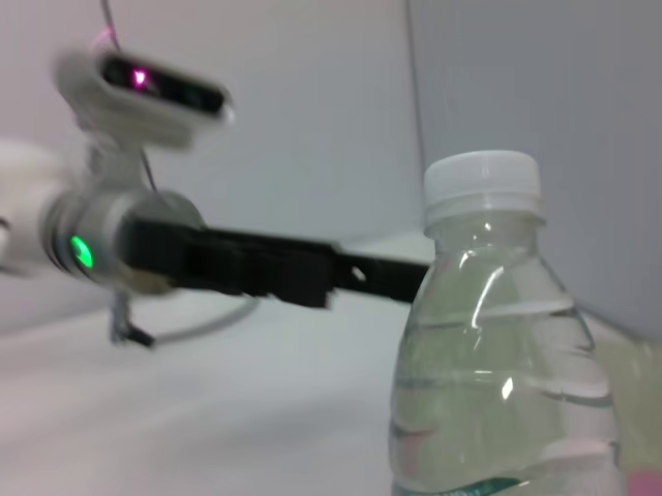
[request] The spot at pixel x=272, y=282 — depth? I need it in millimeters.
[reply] 323 mm
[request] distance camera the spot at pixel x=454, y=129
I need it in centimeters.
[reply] 75.2 cm
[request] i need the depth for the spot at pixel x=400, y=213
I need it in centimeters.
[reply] 87.4 cm
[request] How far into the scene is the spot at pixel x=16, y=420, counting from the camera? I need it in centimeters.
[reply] 56.2 cm
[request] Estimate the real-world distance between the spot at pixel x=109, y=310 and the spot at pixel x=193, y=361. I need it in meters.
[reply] 0.200 m
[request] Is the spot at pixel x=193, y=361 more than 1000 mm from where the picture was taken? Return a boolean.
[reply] false
